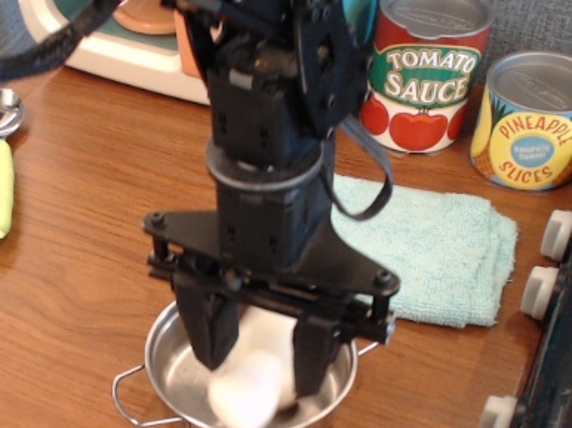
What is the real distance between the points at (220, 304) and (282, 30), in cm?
14.1
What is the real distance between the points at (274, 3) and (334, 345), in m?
0.14
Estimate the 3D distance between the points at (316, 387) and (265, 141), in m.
0.11
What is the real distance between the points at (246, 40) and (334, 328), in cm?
10.6
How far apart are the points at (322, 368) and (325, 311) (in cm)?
2.6
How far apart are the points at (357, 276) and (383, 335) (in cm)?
2.5
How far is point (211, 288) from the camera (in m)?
0.35
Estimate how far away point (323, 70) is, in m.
0.27
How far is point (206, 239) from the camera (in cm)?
34.3
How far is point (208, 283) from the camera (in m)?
0.35
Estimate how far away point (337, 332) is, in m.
0.33
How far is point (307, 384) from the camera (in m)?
0.36
